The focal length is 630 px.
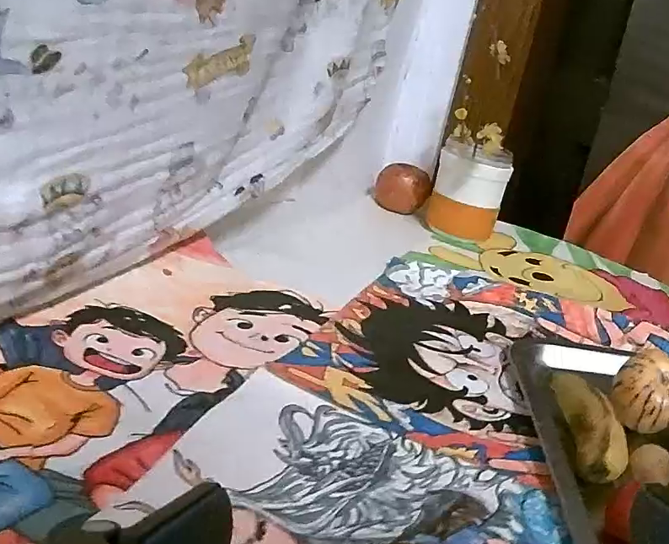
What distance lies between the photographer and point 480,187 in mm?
665

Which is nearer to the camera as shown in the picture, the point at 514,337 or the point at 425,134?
the point at 514,337

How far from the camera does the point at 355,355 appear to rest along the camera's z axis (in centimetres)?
39.6

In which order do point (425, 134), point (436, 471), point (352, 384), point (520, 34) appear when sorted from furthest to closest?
1. point (425, 134)
2. point (520, 34)
3. point (352, 384)
4. point (436, 471)

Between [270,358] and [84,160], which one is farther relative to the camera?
[270,358]

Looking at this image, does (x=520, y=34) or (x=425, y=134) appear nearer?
(x=520, y=34)

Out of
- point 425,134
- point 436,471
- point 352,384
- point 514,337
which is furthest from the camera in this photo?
point 425,134

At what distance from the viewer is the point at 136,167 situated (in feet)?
1.179

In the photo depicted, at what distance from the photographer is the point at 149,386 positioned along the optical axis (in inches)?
12.63

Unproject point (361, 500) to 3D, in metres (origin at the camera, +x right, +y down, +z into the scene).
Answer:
(0.010, 0.101, 0.264)

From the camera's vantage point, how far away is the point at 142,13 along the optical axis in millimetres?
314

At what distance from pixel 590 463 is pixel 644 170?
70.8 centimetres

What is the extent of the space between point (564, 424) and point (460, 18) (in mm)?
563

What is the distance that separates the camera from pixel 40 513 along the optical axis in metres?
0.216

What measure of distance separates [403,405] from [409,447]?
0.044 m

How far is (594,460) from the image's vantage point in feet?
0.955

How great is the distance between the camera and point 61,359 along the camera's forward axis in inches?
12.55

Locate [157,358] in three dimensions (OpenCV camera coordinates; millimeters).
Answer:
(-102, 48, 348)

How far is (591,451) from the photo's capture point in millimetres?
298

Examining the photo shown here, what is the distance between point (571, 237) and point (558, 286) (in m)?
0.358

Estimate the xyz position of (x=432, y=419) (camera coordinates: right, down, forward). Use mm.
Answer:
(55, 83, 342)

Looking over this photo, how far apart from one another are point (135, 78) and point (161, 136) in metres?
0.048

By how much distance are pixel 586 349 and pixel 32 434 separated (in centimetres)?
37.8
